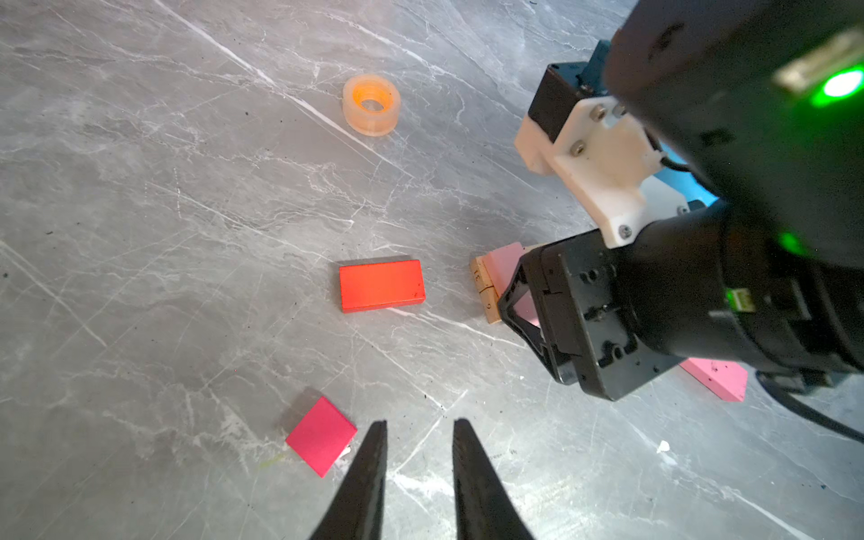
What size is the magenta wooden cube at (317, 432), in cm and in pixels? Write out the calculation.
Real size ~ 3.1 cm
Endpoints: (302, 419), (341, 453)
Size in the image = sqrt((341 - 302)**2 + (453 - 419)**2) = 52 px
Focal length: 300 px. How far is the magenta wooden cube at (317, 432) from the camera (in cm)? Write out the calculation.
Distance = focal length * real size / size in the image = 300 * 3.1 / 52 = 17.9 cm
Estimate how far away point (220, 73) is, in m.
0.267
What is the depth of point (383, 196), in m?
0.261
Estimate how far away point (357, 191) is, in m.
0.257
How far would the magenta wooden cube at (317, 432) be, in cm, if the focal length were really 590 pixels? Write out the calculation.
Distance = focal length * real size / size in the image = 590 * 3.1 / 52 = 35.2 cm
